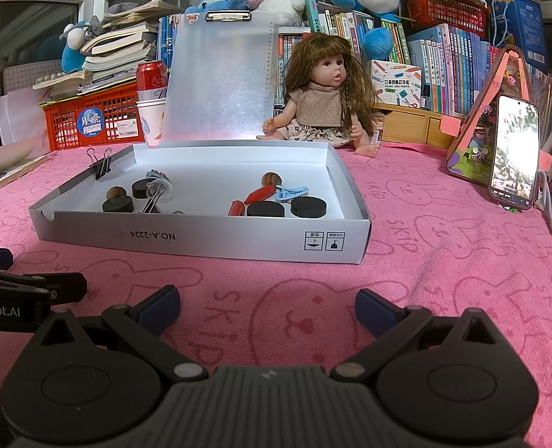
For this image, determine the depth of the doll at pixel (x=322, y=98).
About 46.4 cm.

Between the doll at pixel (x=322, y=98) and point (x=148, y=132), how far is it?
Just about 35.7 cm.

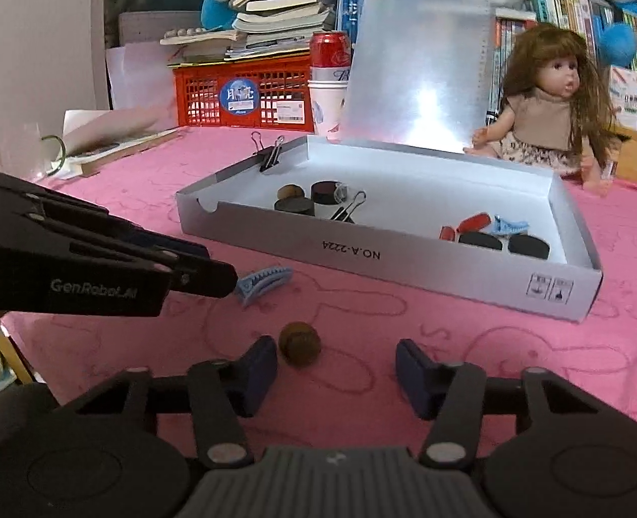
For this image, determine the depth of point (x=183, y=406).
About 8.6 cm.

Between the blue hair clip at pixel (x=263, y=279) and point (x=437, y=303), how far is it?
Just about 10.1 cm.

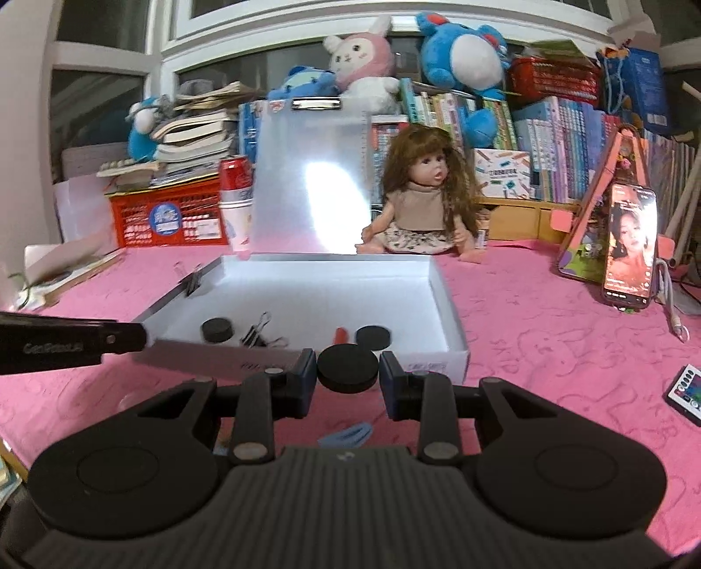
For this image, determine the depth of the blue hair clip at pixel (x=346, y=434).
About 18.0 cm.

Between the blue hair clip at pixel (x=346, y=434) and point (x=170, y=348), how far is it?
Just about 16.3 cm.

